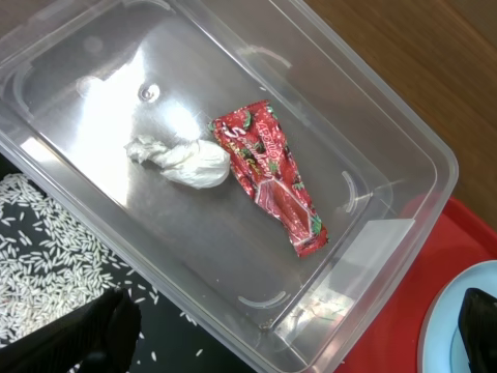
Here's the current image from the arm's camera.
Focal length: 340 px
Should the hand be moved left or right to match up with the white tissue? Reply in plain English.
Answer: It's left for the white tissue.
